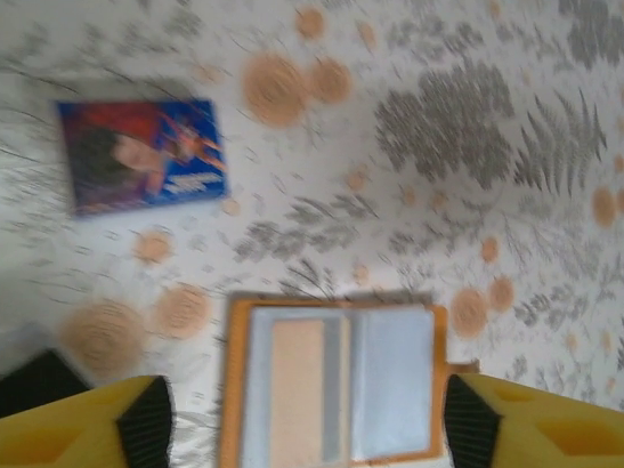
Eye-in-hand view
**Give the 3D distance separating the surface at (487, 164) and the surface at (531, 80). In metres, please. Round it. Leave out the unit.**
0.10

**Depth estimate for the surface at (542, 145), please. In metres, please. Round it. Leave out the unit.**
0.41

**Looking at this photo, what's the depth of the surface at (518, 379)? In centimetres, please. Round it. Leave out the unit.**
37

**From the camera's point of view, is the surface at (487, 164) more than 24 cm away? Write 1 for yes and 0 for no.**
1

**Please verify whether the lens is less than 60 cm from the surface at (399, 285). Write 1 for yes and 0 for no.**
1

